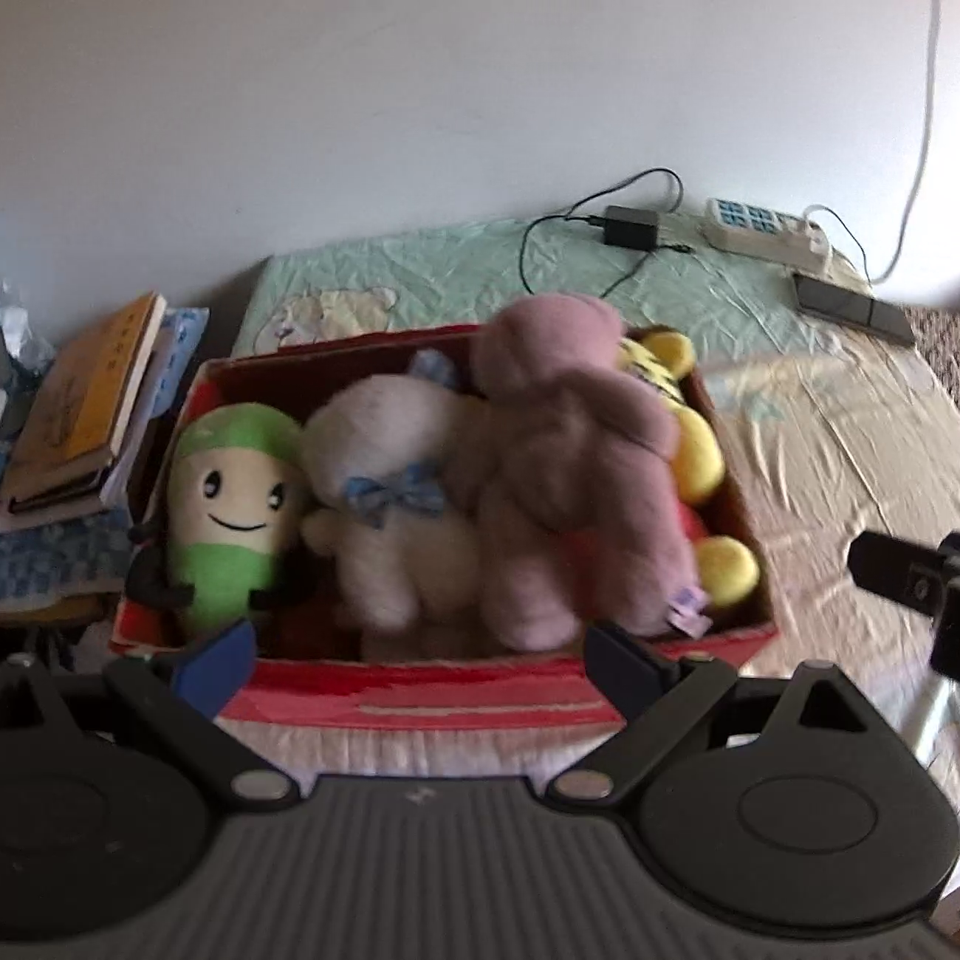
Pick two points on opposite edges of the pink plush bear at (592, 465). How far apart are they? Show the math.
Real size ≈ 8.7 cm
Endpoints: (464, 483), (672, 455)
Apparent size = √((672 - 464)² + (483 - 455)²) = 210 px
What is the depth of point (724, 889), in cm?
3.8
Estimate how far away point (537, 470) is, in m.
0.209
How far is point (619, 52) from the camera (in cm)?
45.0
